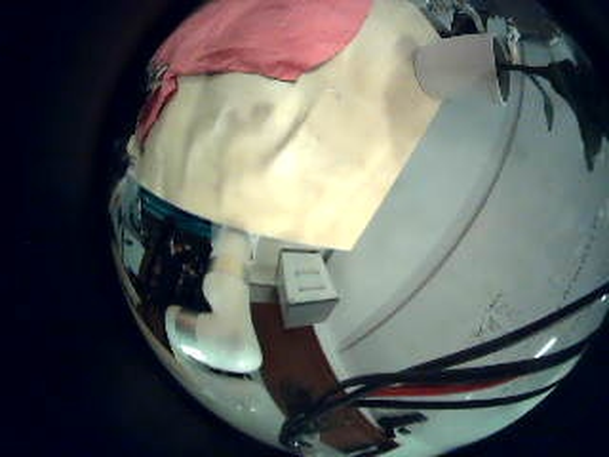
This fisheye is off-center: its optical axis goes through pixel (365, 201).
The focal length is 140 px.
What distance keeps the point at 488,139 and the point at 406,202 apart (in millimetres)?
612

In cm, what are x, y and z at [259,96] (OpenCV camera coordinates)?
(-18.4, -18.3, 17.3)

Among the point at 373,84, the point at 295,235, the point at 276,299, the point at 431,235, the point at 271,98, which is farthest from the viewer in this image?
the point at 276,299

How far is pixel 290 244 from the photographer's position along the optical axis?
1.159 m

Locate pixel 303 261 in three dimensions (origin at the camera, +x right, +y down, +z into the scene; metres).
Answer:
(-0.542, 0.531, 1.133)

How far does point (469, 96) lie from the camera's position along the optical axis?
23.4cm

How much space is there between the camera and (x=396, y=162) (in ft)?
1.285

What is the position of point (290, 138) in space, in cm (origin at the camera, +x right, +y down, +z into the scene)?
(-14.3, -12.0, 23.8)

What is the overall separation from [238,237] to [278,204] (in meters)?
0.122

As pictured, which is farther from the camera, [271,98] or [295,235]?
[295,235]

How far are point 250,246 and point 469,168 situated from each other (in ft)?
3.115

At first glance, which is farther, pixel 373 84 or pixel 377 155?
pixel 377 155

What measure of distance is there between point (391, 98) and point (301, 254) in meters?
1.335

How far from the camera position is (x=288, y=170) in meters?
0.265

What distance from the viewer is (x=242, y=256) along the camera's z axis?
22.4cm

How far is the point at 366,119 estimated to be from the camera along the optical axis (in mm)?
292

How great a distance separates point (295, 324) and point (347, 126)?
1463 millimetres

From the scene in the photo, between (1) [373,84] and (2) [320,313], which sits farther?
(2) [320,313]

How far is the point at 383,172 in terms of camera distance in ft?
1.262

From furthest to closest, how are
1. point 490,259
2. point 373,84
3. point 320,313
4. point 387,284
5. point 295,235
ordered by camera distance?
point 320,313, point 387,284, point 490,259, point 295,235, point 373,84

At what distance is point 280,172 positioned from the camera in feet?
0.847

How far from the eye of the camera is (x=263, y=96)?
177 millimetres

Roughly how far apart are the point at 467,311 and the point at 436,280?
0.728 ft
